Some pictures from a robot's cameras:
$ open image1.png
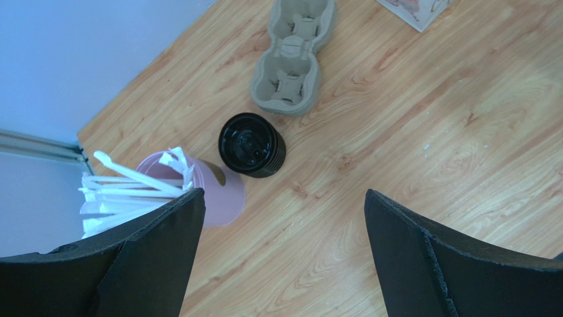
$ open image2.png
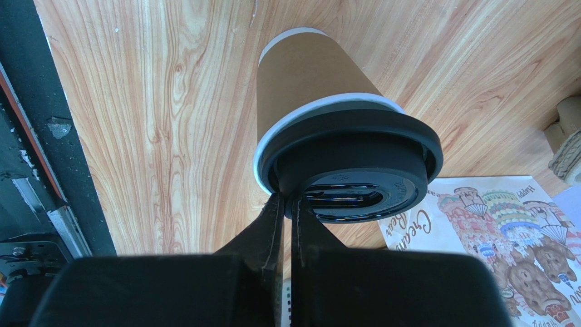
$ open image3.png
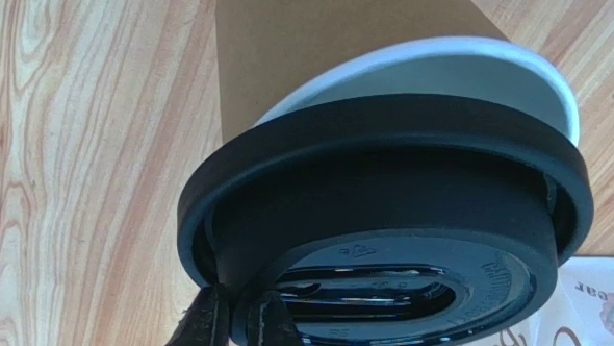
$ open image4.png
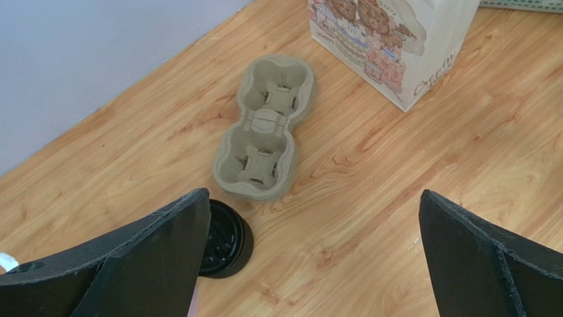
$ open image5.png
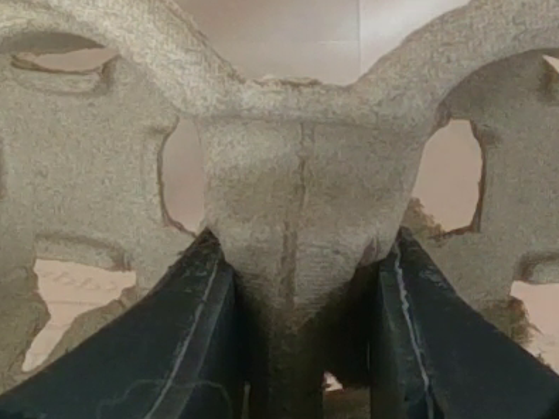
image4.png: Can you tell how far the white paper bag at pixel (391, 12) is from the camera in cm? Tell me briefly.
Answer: Looks like 41.5 cm.
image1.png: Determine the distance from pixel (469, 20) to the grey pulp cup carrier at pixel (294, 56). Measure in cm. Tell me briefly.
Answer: Looks like 28.3 cm.
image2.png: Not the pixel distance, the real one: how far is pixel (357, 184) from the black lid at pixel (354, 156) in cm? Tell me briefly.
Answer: Roughly 2.0 cm in a straight line.
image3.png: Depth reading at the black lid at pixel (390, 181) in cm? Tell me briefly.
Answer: Approximately 12.1 cm.
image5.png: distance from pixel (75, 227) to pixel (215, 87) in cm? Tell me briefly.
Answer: Roughly 5.9 cm.
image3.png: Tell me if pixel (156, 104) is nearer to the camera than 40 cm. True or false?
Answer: true
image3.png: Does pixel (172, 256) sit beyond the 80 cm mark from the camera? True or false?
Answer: false
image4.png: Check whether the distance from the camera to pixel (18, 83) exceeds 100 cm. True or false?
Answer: false
